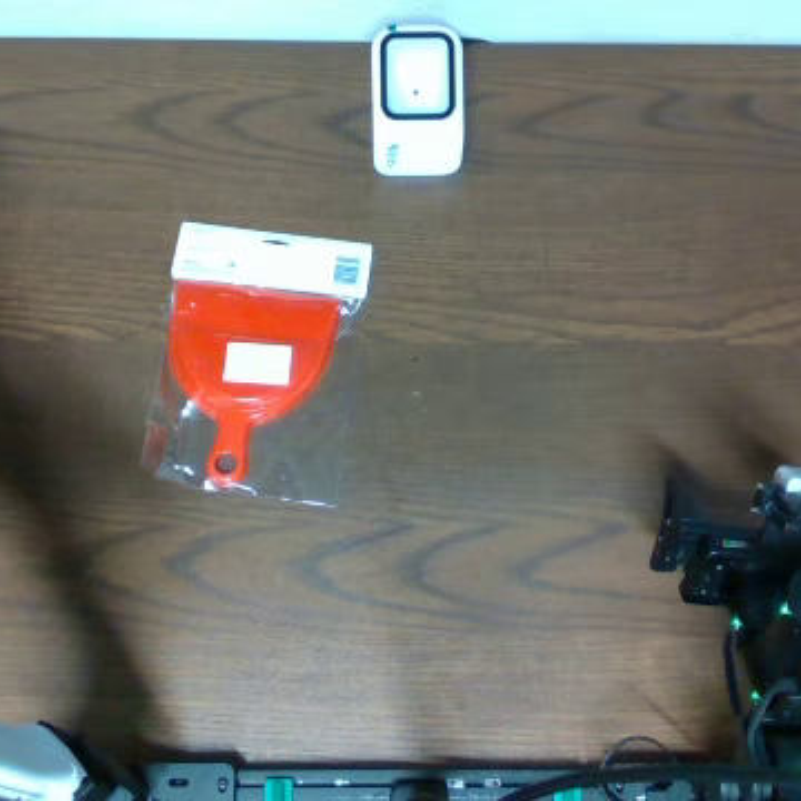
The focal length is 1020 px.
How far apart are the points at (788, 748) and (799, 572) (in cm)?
11.1
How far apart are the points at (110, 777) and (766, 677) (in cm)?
46.1
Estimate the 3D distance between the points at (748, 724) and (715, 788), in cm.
7.4
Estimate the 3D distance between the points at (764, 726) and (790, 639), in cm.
6.3
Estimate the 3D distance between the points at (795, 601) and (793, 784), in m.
0.111
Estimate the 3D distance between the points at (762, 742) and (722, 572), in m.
0.140
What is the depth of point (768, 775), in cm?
64.6
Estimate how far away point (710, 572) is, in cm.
76.4
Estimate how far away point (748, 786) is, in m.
0.656
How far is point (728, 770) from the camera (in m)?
0.709
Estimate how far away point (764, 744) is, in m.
0.659
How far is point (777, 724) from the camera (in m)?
0.676
